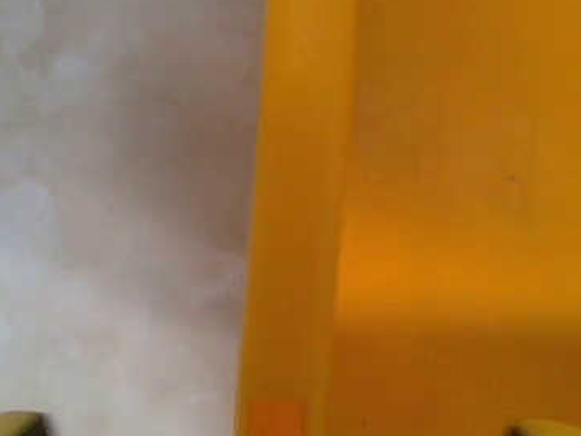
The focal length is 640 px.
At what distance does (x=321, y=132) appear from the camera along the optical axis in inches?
2.78

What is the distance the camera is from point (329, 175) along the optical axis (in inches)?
2.79

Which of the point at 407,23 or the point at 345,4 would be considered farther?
the point at 407,23

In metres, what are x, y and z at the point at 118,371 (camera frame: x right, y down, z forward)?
(-0.040, 0.036, 0.147)

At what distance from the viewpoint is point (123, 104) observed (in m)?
0.147

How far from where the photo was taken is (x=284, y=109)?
7.1 cm

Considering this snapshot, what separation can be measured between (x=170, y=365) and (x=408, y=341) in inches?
2.20

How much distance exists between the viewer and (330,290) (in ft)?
0.236

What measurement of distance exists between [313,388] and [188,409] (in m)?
0.085

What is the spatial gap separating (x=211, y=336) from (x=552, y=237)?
0.084m

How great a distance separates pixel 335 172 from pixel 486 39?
0.096m

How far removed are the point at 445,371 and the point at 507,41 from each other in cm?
7.9

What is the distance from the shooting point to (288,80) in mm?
71

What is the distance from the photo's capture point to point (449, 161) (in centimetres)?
15.0

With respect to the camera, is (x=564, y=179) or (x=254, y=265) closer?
(x=254, y=265)

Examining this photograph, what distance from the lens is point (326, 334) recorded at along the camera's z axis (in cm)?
7.2

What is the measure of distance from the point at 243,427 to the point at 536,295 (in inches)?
4.02

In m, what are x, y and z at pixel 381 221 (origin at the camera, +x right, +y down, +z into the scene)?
(0.021, 0.001, 0.149)

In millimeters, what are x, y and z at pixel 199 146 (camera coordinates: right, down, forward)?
(-21, -17, 148)

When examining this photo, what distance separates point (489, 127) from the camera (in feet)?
0.494

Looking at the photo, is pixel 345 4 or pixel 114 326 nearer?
pixel 345 4
